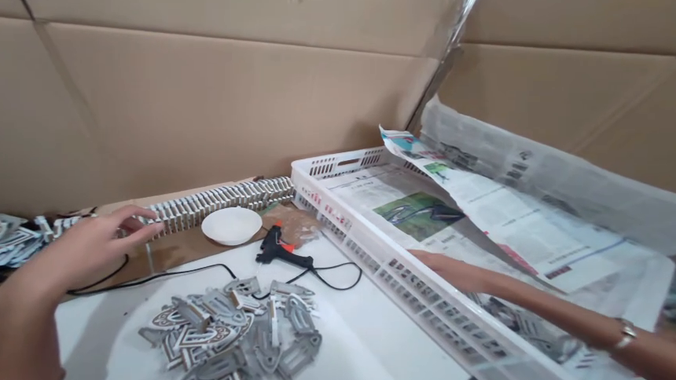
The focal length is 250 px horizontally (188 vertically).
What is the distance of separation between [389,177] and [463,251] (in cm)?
31.5

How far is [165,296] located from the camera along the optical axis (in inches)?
14.53

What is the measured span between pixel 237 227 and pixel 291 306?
0.710 ft

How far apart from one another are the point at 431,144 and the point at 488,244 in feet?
1.21

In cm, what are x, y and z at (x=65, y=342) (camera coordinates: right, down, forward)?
(-36.7, 27.6, 28.3)

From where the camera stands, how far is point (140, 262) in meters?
0.40

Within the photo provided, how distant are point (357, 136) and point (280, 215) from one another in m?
0.38

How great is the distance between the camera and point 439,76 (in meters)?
0.73

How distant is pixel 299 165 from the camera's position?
58.0 cm

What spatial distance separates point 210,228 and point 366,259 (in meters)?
0.32

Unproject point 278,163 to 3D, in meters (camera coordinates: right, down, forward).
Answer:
(-0.157, -0.091, 0.622)

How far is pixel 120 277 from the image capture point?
1.224 ft

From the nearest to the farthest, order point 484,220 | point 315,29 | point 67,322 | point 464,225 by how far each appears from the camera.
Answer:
1. point 67,322
2. point 315,29
3. point 484,220
4. point 464,225

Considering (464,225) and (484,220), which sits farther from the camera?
(464,225)

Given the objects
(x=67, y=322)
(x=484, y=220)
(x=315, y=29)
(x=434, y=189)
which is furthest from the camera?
(x=434, y=189)

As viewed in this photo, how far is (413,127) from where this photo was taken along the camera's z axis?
836 mm

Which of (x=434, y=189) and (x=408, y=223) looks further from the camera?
(x=434, y=189)

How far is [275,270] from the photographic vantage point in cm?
46.0

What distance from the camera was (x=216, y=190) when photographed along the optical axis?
1.736 feet

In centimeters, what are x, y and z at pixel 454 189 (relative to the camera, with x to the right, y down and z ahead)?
(23.7, -0.2, 56.9)

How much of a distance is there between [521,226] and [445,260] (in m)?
0.24

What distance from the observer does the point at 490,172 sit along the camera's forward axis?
0.68 meters
